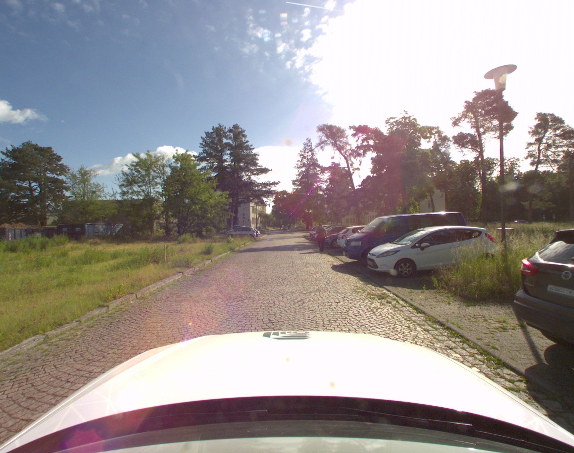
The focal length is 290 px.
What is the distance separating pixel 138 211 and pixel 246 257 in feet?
68.5

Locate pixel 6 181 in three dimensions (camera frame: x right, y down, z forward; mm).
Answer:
(-54196, -8662, 54126)

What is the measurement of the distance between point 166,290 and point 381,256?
20.6 feet

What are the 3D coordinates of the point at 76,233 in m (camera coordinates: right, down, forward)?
(-18.99, 0.66, 25.40)

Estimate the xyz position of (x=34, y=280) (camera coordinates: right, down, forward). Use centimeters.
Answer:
(-738, 154, 824)

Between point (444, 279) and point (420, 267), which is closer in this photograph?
point (444, 279)

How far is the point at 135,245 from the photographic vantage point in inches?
911

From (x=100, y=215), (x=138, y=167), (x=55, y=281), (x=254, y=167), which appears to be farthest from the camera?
(x=100, y=215)

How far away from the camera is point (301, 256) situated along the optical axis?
14.2 m

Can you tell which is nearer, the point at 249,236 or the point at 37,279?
the point at 37,279

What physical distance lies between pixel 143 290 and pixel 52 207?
2537 inches

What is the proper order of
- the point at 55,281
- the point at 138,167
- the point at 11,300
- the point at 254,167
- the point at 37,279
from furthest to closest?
1. the point at 254,167
2. the point at 138,167
3. the point at 37,279
4. the point at 55,281
5. the point at 11,300

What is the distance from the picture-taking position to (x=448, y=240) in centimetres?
898

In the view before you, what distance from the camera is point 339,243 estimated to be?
16.8 meters

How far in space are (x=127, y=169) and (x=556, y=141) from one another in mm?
69698

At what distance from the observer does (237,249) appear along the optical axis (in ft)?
66.6

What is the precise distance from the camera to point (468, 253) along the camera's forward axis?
7.36 meters

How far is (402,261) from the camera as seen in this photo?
28.0 feet

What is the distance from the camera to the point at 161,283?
8.05 metres

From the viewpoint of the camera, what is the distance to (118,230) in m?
31.1

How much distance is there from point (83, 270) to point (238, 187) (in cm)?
4829

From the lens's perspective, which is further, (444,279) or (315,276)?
(315,276)

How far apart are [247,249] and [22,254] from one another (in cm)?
1207
